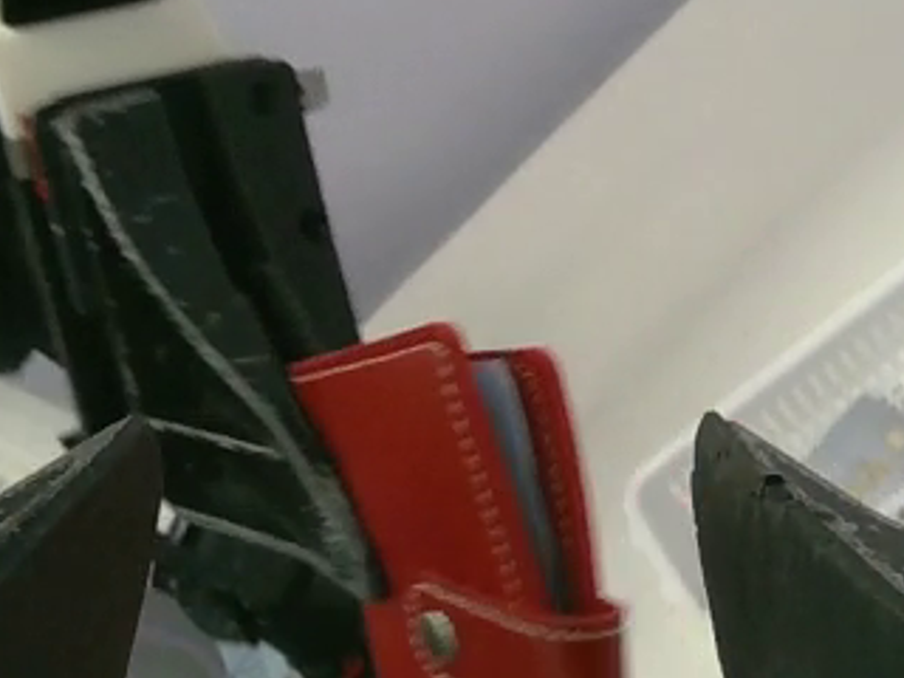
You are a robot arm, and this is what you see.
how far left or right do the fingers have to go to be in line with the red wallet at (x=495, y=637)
right 10 millimetres
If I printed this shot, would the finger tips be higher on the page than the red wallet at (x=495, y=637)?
yes
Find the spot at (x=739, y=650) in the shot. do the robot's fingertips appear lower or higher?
higher
